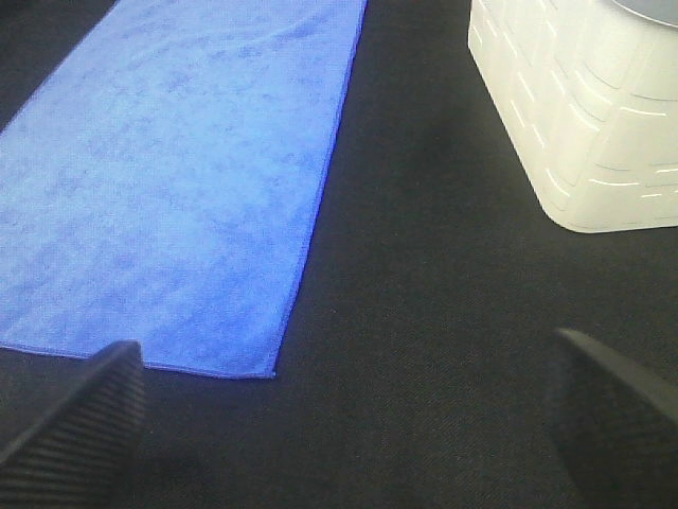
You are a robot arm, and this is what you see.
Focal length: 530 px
1. Depth of the surface at x=522, y=187 from the viewer? (in cm) A rough figure will do.
Roughly 49 cm from the viewpoint.
2. At what distance from the camera does the surface at x=167, y=99 appear? (in cm) A rough figure will do.
It's roughly 57 cm from the lens.
3. What is the depth value of the surface at x=520, y=457? (in cm) A rough figure will do.
Estimated at 34 cm.
4. Now find how far the surface at x=163, y=365 is from the surface at x=520, y=457. (in cm) A rough figure will do.
25 cm or so.
5. How far off is the surface at x=190, y=448 from whoever took this picture? (in cm) A rough figure will do.
Maybe 35 cm.
6. For this image, determine the depth of the surface at x=298, y=382. (in cm) A rough figure will do.
The surface at x=298, y=382 sits about 37 cm away.
7. What's the depth to the surface at x=297, y=365? (in cm) A rough figure will do.
38 cm, roughly.
8. distance the surface at x=167, y=99 and the surface at x=298, y=382
(in cm) A rough figure will do.
I'd say 35 cm.
